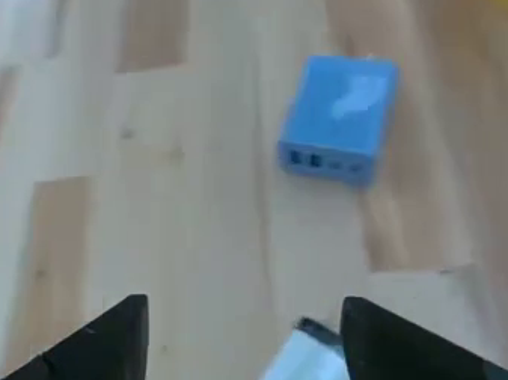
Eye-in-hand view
<question>open gripper how much for the block located at <338, 118>?
(1) 1.7 in
(2) 0.8 in
(3) 3.7 in</question>
<answer>(1) 1.7 in</answer>
<question>Camera distance of the block located at <338, 118>?
(1) 8.8 in
(2) 17.9 in</question>
<answer>(1) 8.8 in</answer>
